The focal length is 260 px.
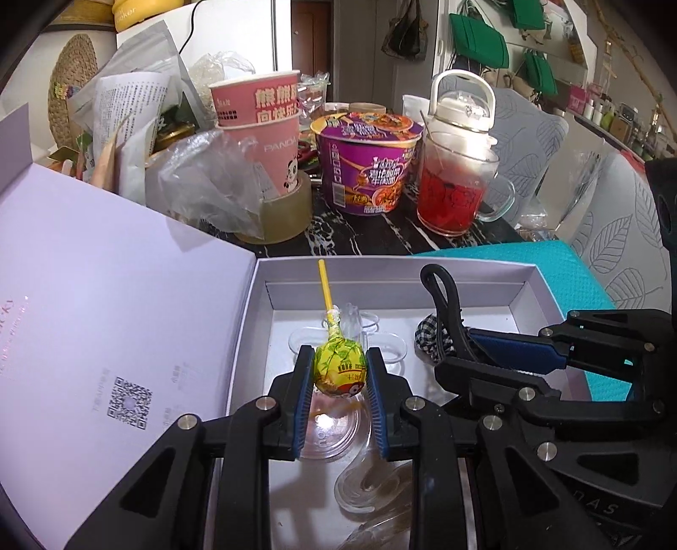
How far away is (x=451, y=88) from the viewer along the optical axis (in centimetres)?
52.7

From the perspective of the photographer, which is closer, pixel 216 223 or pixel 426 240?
pixel 216 223

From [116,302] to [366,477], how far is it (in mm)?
147

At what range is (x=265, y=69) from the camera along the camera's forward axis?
52.0 cm

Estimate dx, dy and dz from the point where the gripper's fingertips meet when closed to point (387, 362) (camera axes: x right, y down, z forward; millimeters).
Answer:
(36, 19, 46)

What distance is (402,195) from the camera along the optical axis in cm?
34.7

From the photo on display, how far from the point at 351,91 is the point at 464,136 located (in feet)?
10.390

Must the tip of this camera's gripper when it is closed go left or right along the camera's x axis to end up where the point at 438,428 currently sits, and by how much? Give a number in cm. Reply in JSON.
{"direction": "right", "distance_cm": 3.0}

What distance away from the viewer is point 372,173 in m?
0.261

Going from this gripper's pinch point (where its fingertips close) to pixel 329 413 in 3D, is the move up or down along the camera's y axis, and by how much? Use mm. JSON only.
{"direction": "down", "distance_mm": 45}

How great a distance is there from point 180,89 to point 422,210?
14.11 inches

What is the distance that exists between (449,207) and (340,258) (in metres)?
0.169

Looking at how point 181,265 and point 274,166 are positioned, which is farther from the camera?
point 274,166

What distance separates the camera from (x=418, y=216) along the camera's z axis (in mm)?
307

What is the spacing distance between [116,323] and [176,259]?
0.051 meters

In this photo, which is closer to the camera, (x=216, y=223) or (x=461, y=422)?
(x=461, y=422)

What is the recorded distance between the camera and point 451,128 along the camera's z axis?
26.2cm

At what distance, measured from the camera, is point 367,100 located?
2323mm

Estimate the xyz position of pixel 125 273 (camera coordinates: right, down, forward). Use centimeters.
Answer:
(-10.8, -0.6, 10.0)

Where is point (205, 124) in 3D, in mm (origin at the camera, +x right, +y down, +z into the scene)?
(-213, -262, 320)

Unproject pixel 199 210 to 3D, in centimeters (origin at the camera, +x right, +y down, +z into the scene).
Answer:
(-9.3, -5.0, 15.1)

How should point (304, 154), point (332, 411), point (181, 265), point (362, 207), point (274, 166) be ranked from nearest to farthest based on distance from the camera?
point (181, 265), point (332, 411), point (274, 166), point (362, 207), point (304, 154)

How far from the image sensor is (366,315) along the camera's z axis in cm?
19.8

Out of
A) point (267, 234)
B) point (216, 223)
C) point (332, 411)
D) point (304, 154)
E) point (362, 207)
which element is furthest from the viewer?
point (304, 154)

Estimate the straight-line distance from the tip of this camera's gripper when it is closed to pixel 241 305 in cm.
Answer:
5.8

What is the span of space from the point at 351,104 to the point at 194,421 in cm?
65.2

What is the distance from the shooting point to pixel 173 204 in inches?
5.41
